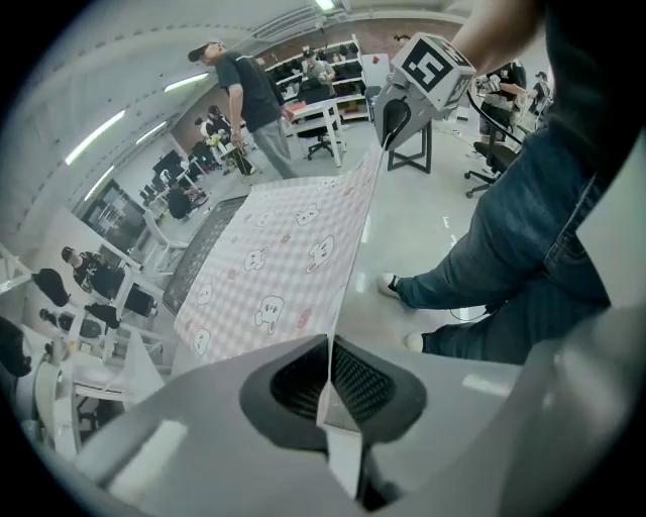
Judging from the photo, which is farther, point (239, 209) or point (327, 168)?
point (327, 168)

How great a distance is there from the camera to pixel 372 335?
2.624 feet

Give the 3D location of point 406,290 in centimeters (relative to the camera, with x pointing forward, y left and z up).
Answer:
(73.3, -42.6, -16.2)

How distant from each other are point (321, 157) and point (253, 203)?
6.511 feet

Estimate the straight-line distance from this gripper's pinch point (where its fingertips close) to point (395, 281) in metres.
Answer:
0.875

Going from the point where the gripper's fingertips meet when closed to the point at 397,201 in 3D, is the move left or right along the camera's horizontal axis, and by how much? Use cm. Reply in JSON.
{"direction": "right", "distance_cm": 63.0}

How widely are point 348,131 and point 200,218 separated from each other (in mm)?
3251

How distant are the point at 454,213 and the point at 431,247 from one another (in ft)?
1.462

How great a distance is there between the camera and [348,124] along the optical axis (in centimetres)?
269.8

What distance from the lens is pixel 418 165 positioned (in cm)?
133.7

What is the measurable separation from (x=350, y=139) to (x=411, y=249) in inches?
91.26

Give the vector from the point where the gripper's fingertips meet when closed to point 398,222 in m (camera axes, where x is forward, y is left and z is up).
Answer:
(1.007, -0.571, 0.344)

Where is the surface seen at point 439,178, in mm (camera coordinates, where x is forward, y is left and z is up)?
(1236, -1177, 835)

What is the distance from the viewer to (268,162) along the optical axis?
8.648 feet

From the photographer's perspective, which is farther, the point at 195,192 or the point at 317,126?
the point at 195,192

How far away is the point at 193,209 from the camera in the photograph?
257.3 cm

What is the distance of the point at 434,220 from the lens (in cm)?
103.3

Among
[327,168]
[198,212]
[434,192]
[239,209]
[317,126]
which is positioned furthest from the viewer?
[198,212]

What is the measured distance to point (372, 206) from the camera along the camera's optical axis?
1.266 m

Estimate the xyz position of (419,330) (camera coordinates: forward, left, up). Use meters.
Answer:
(0.744, -0.541, -0.409)

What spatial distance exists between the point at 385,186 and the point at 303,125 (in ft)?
4.320

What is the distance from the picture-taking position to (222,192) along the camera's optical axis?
8.384ft

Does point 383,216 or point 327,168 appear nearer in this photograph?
point 383,216

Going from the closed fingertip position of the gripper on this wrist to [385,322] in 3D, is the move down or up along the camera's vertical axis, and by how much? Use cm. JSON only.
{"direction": "down", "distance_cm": 31.7}

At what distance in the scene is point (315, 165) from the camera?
1969 millimetres

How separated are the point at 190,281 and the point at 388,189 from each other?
160.4cm

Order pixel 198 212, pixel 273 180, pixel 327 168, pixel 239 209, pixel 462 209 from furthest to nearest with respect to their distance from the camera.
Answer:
pixel 198 212 > pixel 273 180 > pixel 327 168 > pixel 462 209 > pixel 239 209
